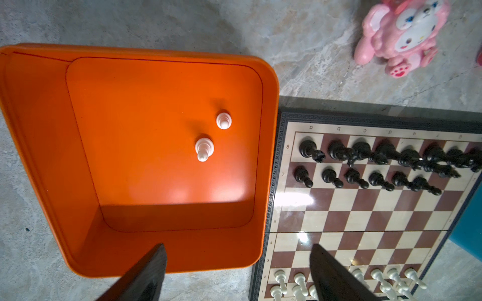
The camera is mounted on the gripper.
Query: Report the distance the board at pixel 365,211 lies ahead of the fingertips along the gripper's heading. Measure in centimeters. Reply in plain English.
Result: The fingertips would draw even with the board at pixel 365,211 after a forward move of 10.3 cm.
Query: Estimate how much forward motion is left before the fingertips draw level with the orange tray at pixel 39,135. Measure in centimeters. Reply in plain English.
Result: The remaining forward travel before the fingers are even with the orange tray at pixel 39,135 is 6.2 cm.
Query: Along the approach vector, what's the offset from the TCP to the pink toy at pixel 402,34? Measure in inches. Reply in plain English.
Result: Looking down the gripper's axis, the fingertips are behind the pink toy at pixel 402,34 by 3.9 in.
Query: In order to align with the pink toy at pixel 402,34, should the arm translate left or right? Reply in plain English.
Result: With the gripper as reference, the pink toy at pixel 402,34 sits to the right.
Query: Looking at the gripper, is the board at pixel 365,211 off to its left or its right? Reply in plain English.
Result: In this image, the board at pixel 365,211 sits on the gripper's right.
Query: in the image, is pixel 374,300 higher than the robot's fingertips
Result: No.
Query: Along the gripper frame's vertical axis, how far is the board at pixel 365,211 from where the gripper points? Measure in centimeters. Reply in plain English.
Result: The gripper's vertical error to the board at pixel 365,211, expressed in its own frame, is 7.3 cm down.
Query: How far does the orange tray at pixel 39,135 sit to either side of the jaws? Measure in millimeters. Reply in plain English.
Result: The lateral move that lines the hand up with the orange tray at pixel 39,135 is 150 mm left.
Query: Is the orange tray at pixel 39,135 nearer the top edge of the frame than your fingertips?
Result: Yes.
